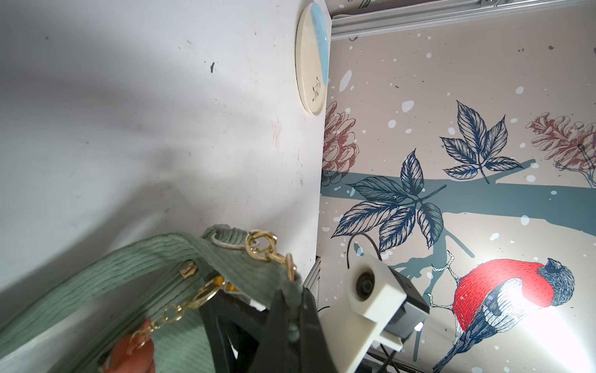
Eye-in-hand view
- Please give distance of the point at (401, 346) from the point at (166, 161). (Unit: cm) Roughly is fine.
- 22 centimetres
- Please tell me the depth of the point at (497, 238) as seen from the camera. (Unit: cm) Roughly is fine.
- 58 centimetres
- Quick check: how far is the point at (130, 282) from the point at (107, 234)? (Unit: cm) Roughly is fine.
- 4 centimetres
